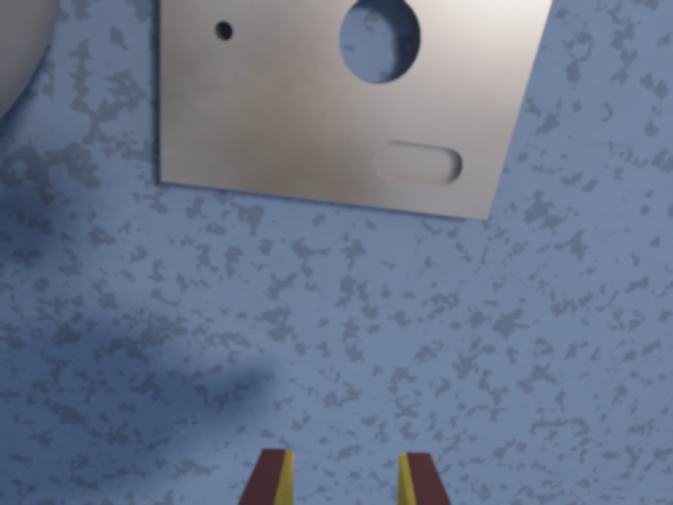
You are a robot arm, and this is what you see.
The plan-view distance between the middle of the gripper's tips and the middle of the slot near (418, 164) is 0.063 m.
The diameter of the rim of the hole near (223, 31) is 0.005 m.
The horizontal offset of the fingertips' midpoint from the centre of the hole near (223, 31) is 0.098 m.
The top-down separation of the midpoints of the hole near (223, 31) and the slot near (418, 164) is 0.067 m.
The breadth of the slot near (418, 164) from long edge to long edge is 0.012 m.
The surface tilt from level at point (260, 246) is 0 degrees.
